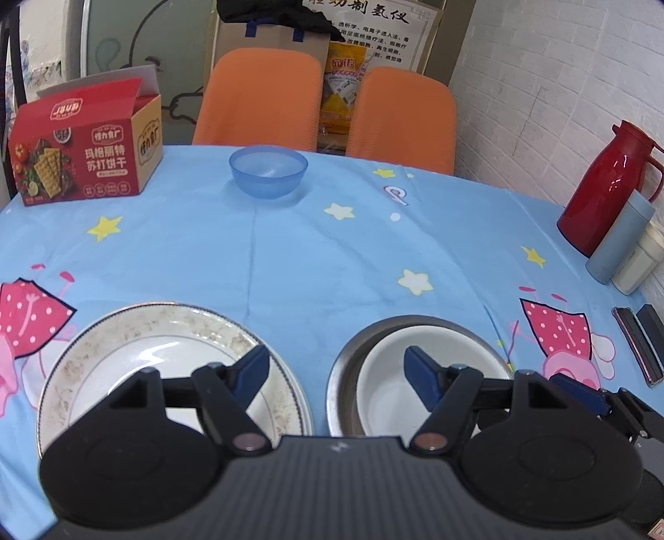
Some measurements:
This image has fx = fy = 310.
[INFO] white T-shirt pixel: Not in frame.
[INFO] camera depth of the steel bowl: 18.5 centimetres.
